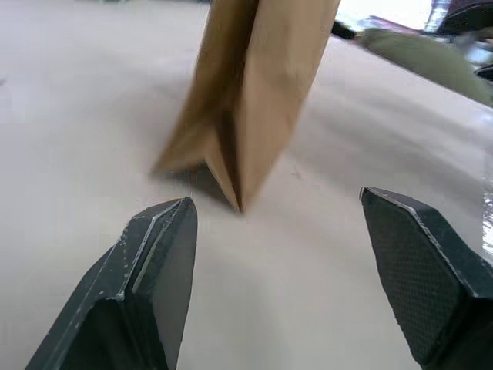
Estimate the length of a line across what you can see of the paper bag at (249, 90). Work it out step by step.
Real size ~ 7.1 cm
Edges: (194, 71), (300, 109)
Size in the image = sqrt((300 - 194)**2 + (109 - 71)**2) = 113 px
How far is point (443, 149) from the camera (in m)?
0.37
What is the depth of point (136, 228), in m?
0.07
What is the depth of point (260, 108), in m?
0.18
